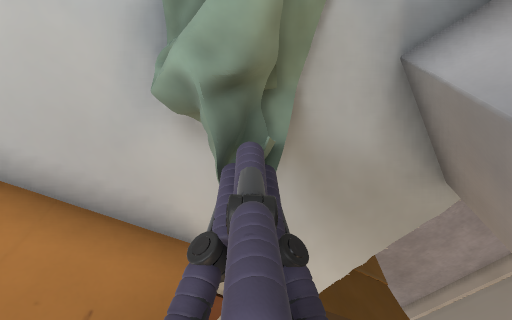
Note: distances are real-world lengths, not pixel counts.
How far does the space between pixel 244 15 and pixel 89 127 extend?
0.487ft

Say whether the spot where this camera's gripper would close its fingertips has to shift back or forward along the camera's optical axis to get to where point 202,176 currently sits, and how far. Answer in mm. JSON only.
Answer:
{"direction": "forward", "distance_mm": 96}

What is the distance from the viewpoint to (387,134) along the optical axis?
0.21 meters

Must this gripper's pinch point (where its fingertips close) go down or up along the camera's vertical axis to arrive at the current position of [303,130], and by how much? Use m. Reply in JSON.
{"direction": "up", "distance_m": 0.032}

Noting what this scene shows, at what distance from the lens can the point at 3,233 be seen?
0.648 feet

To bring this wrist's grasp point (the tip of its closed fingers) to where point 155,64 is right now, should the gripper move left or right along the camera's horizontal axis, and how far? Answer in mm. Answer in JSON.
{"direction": "left", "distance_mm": 57}

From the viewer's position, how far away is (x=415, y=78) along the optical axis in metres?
0.17

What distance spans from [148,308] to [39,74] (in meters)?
0.19

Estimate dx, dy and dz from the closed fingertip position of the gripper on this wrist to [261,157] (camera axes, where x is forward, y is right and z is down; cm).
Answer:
(-0.8, 0.6, -1.0)

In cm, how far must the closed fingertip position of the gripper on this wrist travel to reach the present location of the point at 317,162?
10.6

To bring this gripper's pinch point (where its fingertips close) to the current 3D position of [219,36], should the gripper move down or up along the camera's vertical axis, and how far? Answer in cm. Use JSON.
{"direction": "up", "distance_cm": 6.7}

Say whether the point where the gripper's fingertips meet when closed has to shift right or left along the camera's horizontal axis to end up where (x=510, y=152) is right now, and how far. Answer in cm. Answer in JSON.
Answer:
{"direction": "right", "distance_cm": 11.0}

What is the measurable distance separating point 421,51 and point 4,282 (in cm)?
30.9

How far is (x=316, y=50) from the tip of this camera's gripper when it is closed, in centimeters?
9.8

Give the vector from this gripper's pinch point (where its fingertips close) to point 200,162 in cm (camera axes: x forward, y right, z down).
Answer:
(8.8, -4.3, -0.7)

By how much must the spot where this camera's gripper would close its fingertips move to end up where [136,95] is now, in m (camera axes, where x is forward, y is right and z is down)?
(0.053, -0.080, -0.054)

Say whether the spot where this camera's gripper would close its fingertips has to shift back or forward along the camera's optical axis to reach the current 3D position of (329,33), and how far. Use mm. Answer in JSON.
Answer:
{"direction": "forward", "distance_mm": 32}

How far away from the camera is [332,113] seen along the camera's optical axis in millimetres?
195

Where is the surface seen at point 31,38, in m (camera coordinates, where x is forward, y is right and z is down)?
(0.161, -0.138, -0.074)

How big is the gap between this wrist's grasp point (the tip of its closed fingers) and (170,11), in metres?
0.10
